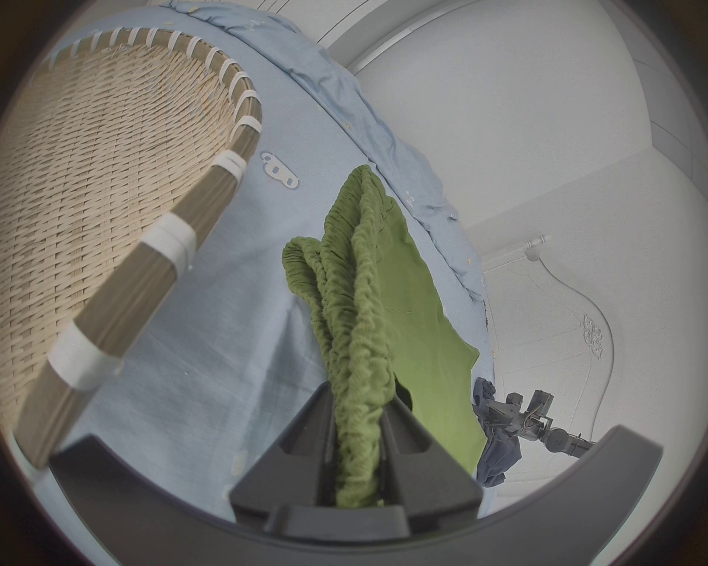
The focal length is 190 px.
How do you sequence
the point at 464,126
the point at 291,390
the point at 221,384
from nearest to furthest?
1. the point at 221,384
2. the point at 291,390
3. the point at 464,126

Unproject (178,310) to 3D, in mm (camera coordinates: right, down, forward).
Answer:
(-96, 15, 82)

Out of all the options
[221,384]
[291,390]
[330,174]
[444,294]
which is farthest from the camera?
[444,294]

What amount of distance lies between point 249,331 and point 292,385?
0.047 meters

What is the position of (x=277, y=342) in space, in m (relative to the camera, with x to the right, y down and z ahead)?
(-0.051, 0.039, 0.120)

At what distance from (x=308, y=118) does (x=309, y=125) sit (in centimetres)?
2.8

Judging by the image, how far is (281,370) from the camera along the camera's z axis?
0.115 m

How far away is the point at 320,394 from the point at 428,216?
52.8 centimetres

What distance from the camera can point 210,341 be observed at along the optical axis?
0.297 ft

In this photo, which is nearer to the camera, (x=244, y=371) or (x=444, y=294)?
(x=244, y=371)

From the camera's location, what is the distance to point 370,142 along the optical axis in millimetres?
383

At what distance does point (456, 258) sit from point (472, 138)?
3.669 ft

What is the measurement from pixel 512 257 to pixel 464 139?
0.876 meters

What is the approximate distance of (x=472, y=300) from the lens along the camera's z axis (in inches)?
30.28

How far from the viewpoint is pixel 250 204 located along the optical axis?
0.456 ft

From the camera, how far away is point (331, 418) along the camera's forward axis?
0.062 meters

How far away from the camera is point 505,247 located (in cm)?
117.3

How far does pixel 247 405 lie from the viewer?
9.1cm

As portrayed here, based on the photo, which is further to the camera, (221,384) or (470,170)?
(470,170)

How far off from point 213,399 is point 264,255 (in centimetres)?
10.2

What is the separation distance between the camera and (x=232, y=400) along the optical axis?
86 millimetres

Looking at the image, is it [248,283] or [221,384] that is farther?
[248,283]

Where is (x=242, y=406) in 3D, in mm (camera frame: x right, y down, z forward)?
(-64, 71, 88)
